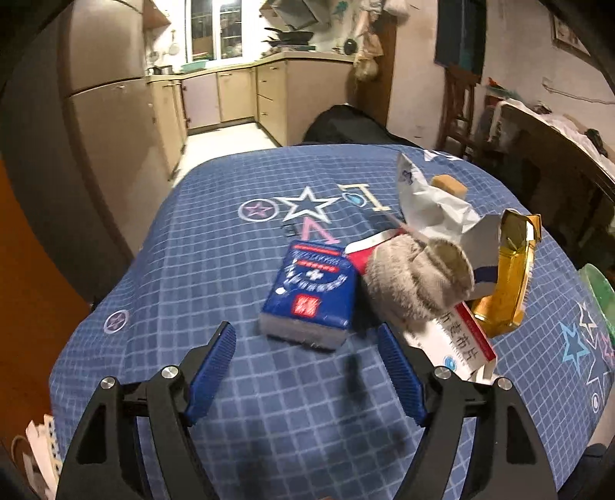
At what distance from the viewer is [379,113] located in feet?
4.170

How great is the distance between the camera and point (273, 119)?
1708 millimetres

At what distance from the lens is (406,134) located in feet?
4.505

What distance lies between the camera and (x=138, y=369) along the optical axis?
0.447ft

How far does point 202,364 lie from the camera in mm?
79

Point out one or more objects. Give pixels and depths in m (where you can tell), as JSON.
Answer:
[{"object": "blue rectangular sponge pack", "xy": [311, 292], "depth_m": 0.151}, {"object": "white-and-red cardboard medicine box", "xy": [459, 342], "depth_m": 0.146}, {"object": "crumpled white paper wrapper", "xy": [430, 203]}, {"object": "tan foam block", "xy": [449, 187], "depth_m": 0.270}, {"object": "rolled grey fuzzy sock", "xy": [416, 282], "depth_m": 0.138}, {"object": "clear amber plastic package", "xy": [511, 277]}]

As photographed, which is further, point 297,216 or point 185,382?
point 297,216

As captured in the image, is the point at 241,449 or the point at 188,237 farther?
the point at 188,237

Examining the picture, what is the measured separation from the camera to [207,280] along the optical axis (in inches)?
7.73

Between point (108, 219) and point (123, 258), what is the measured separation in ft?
0.497

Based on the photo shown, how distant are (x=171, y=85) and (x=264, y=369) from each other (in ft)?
7.082

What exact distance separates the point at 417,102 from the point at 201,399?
5.877ft

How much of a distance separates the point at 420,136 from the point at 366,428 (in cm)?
184.7

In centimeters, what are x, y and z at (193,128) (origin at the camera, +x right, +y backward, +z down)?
(-140.2, -231.0, -165.7)

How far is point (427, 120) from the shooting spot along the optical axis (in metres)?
1.328

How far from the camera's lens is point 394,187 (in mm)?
306

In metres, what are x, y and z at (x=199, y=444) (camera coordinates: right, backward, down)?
(-0.071, -0.109, 0.118)

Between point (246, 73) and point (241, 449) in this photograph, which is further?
point (246, 73)
